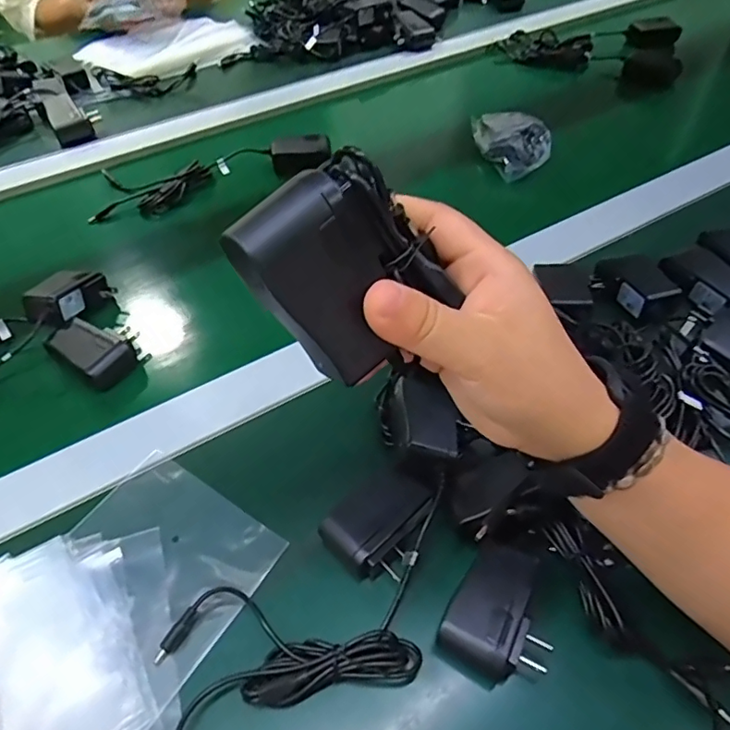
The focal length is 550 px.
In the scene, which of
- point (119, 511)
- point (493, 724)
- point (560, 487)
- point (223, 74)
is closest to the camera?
point (560, 487)

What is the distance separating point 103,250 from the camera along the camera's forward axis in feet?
2.11

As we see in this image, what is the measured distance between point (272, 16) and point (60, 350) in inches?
29.89

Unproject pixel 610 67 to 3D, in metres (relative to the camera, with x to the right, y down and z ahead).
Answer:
(0.382, -0.462, 0.853)

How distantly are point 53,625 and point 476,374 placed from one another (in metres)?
0.31

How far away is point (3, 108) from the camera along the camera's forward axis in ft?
2.38

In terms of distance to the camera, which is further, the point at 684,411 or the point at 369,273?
the point at 684,411

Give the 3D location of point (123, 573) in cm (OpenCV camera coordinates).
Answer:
(-16.0, 13.8, 36.3)

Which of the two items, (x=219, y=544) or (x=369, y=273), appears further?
(x=219, y=544)

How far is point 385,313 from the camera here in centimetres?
19.5

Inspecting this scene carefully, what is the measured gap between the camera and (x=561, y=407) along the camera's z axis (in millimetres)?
215

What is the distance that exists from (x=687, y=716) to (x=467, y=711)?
123mm

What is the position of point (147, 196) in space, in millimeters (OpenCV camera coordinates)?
(-254, -196, 639)

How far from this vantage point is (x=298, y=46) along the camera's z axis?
33.96 inches

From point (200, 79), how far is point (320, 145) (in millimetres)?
300

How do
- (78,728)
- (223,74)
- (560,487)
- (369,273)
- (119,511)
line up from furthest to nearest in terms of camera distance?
(223,74)
(119,511)
(78,728)
(560,487)
(369,273)

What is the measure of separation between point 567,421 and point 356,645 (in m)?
0.19

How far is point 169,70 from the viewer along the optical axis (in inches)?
31.61

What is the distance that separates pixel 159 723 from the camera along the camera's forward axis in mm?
309

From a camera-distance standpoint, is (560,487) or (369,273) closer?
(369,273)

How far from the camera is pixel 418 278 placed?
8.47 inches

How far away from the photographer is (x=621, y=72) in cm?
83.7

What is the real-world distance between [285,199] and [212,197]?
543mm
